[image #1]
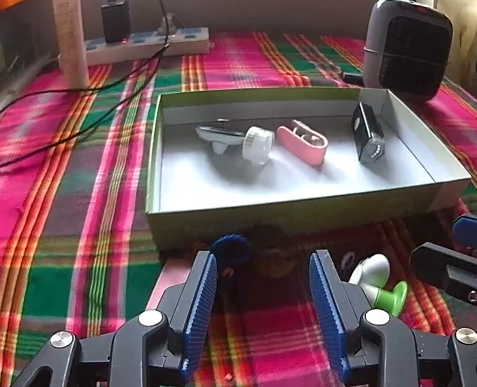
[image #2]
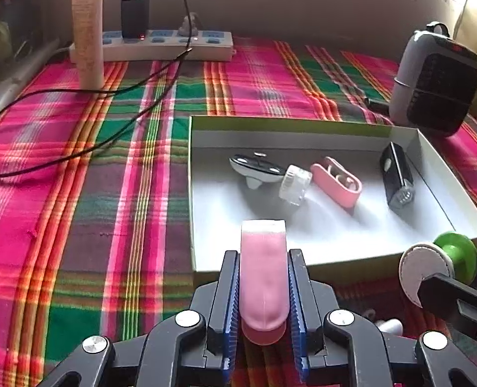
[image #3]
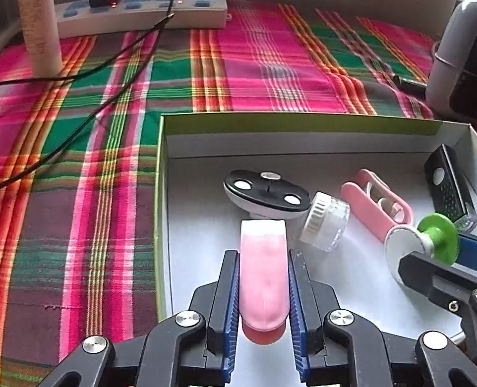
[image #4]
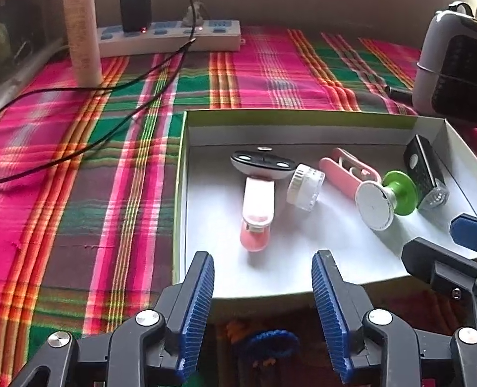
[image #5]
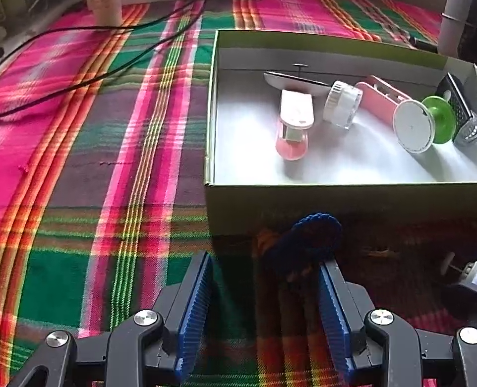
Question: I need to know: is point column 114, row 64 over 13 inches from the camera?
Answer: nope

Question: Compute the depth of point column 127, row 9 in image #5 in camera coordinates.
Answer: about 13.2 inches

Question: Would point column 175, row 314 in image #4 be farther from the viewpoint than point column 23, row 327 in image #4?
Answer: nope

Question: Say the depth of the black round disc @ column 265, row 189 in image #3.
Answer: about 6.0 inches

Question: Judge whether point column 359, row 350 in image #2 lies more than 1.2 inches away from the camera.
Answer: yep

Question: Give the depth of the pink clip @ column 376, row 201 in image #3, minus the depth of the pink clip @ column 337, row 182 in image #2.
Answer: -2.6 inches

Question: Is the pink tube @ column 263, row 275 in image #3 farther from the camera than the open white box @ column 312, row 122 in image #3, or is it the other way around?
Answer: the open white box

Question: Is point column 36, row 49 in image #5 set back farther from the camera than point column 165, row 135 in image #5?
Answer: yep

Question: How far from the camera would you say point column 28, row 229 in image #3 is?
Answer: about 5.8 inches

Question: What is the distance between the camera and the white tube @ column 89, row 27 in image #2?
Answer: about 10.9 inches

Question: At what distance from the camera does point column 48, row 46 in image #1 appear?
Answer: about 19.3 inches

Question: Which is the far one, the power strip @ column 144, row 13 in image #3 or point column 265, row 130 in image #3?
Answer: the power strip @ column 144, row 13 in image #3

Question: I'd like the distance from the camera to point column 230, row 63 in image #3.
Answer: about 10.4 inches

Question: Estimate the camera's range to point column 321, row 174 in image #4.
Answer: about 7.6 inches

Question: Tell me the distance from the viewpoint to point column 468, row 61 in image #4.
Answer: about 9.1 inches

